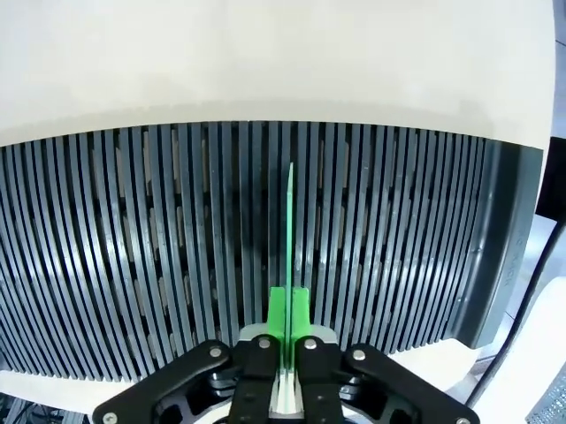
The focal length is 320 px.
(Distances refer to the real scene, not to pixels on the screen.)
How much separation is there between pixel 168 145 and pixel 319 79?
0.318 ft

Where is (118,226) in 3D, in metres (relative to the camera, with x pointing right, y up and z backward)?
(-0.092, -0.004, -0.161)

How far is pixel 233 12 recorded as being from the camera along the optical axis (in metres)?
0.154

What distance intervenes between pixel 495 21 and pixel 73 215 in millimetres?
344

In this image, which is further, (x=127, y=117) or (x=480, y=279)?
(x=480, y=279)

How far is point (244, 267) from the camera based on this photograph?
18.6 cm

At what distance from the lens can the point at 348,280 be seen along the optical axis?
206mm

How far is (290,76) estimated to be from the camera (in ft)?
0.571

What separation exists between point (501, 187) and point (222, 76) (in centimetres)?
21.3

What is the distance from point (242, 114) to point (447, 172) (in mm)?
140

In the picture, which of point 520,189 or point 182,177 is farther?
point 520,189

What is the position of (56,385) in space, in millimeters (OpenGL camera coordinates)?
(-206, -151, -206)

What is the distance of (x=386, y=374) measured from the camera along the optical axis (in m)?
0.087

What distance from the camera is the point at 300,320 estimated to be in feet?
0.399

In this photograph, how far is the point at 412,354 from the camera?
0.905 feet

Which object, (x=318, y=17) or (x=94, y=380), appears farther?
(x=94, y=380)

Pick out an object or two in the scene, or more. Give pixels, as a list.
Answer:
- BCB (289, 230)

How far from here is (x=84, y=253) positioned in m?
0.166
